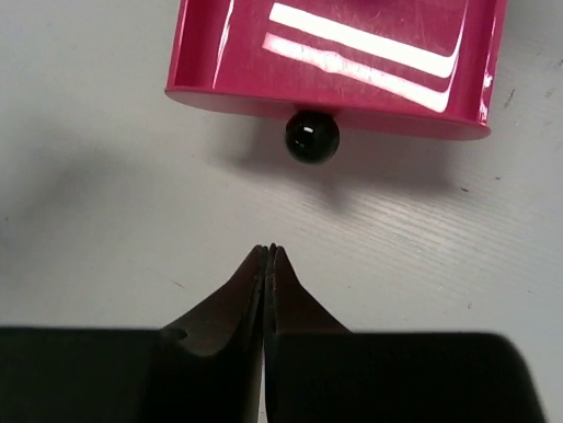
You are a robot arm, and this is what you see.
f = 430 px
Depth-wise, the surface at [299, 235] exceeds the surface at [266, 289] by 19.5 centimetres.
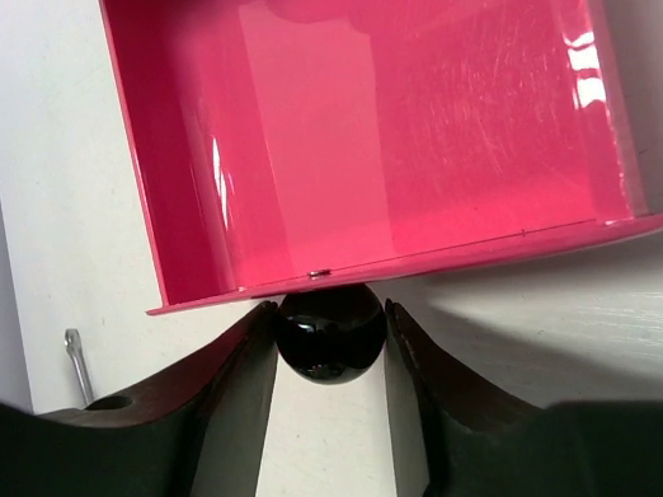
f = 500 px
Depth-wise, the surface at [59, 93] exceeds the surface at [118, 144] by 9.6 centimetres.
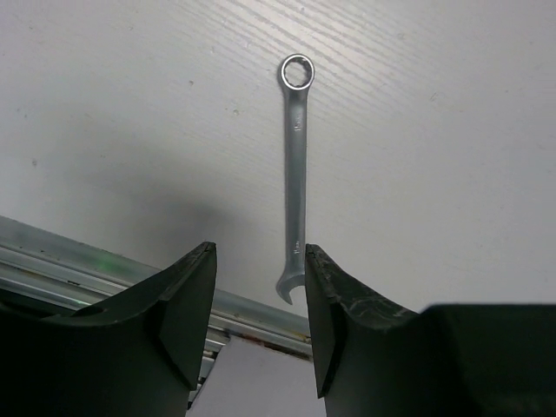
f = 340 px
Depth-wise, the surface at [460, 196] exceeds the surface at [34, 82] by 6.1 centimetres.
